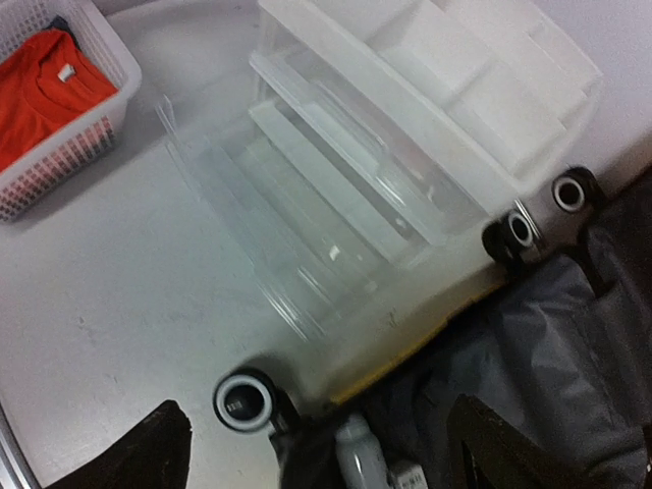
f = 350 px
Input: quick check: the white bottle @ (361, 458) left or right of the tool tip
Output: right
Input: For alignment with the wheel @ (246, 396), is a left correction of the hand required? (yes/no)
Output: yes
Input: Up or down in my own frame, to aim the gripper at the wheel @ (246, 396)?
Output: down
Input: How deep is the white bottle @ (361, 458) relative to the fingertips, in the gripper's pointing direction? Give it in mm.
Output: ~99mm
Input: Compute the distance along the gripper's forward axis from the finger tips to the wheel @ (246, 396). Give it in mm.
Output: ~122mm
